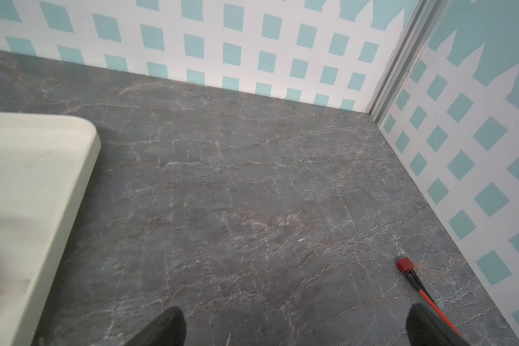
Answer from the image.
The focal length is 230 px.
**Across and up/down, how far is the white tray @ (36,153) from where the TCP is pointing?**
Relative to where the gripper currently aims, the white tray lies 24.0 cm left and 2.6 cm up.

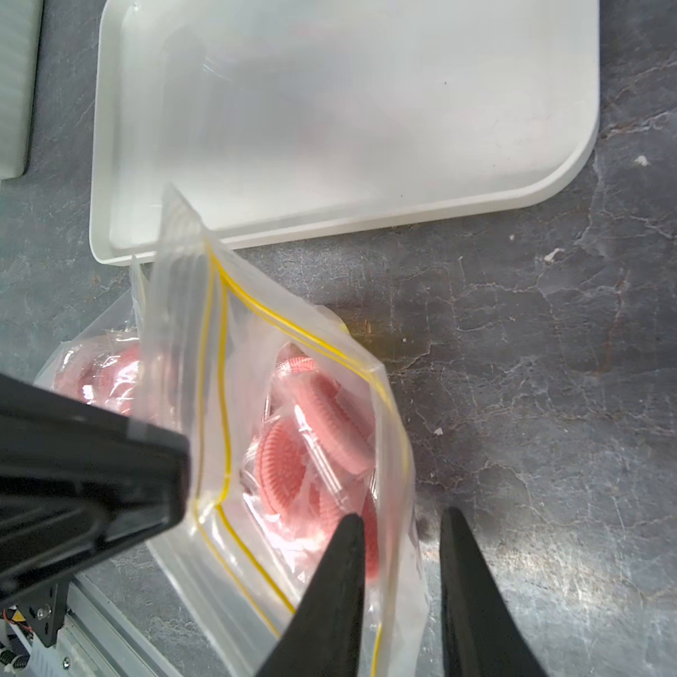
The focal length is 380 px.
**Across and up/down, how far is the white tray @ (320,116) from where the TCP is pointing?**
Relative to where the gripper currently aims, the white tray lies 4.9 cm left and 9.2 cm up.

